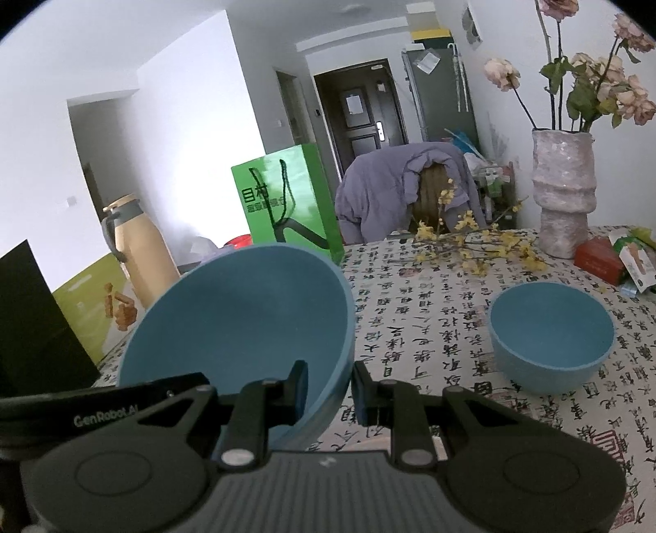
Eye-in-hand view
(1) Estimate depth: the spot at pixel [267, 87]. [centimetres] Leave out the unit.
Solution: 279.5
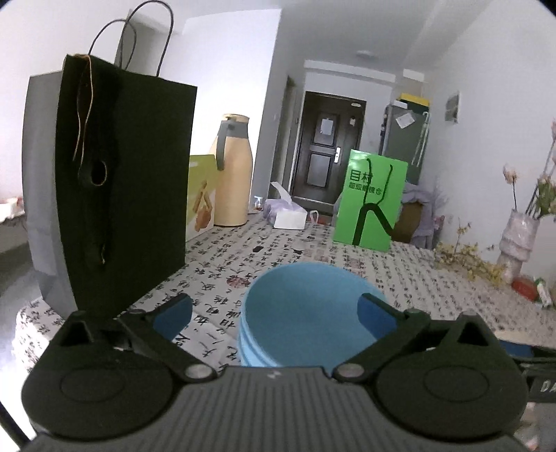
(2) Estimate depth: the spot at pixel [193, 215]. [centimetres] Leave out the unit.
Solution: 60.8
